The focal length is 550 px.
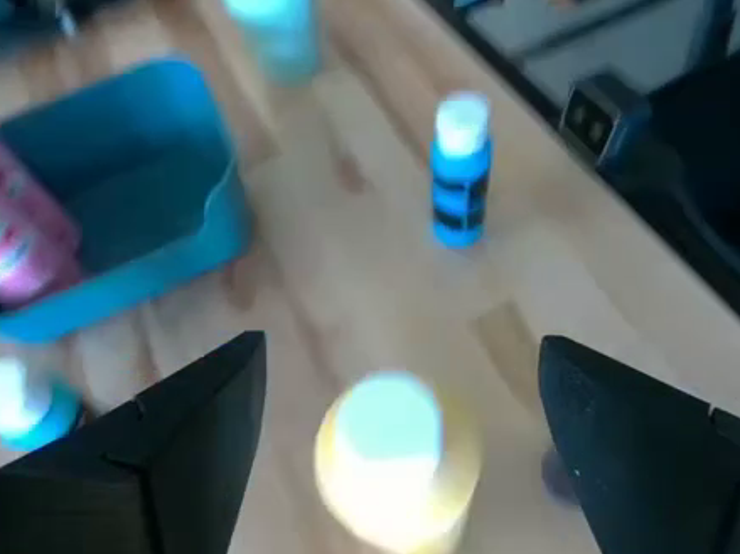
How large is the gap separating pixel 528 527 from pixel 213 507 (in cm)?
23.3

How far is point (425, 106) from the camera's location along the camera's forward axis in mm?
430

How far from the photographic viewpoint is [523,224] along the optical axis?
361 millimetres

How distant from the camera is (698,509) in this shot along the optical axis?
65 mm

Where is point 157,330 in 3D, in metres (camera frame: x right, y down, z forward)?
(-0.138, 0.035, 0.351)

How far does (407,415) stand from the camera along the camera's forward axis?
13.9 centimetres

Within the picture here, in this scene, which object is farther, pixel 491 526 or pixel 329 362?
pixel 329 362

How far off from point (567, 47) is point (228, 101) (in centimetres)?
153.0

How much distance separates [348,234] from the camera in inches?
14.68

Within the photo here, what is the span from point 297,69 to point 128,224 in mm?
186

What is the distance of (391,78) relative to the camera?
0.45 metres

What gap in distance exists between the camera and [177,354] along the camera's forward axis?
0.34 metres

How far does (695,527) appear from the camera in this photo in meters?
0.07

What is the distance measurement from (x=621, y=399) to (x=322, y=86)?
1.392ft

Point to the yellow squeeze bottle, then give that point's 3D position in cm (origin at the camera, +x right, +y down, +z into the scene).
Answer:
(393,460), at (0.6, 4.5, 13.3)

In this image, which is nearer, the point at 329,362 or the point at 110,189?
the point at 329,362

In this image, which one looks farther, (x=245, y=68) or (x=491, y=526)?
(x=245, y=68)

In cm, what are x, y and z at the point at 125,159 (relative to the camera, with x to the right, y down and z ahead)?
(-18.7, -9.0, 40.9)
